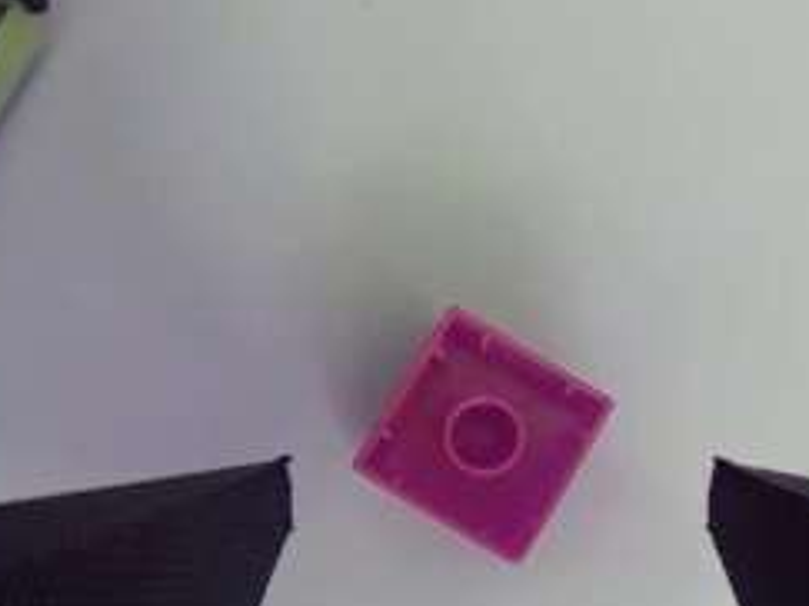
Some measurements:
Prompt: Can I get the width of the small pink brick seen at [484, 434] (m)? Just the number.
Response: 0.031

